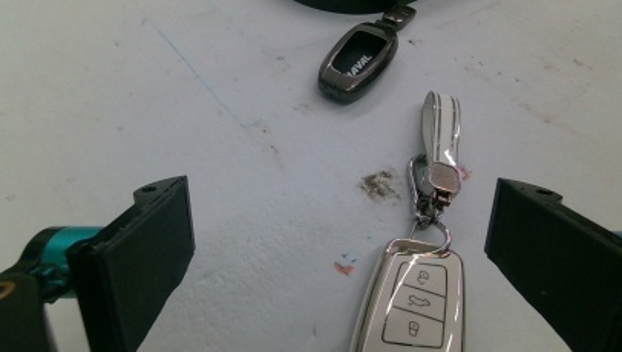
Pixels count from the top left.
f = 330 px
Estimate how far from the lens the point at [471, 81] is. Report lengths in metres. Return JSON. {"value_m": 0.254}
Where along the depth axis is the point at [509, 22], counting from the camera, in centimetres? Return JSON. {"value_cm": 31.8}
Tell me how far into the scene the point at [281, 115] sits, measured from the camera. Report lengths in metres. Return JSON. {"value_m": 0.212}
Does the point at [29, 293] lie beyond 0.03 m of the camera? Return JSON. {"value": true}
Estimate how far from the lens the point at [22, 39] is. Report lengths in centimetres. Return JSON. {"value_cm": 23.3}
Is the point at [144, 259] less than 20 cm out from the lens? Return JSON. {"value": true}
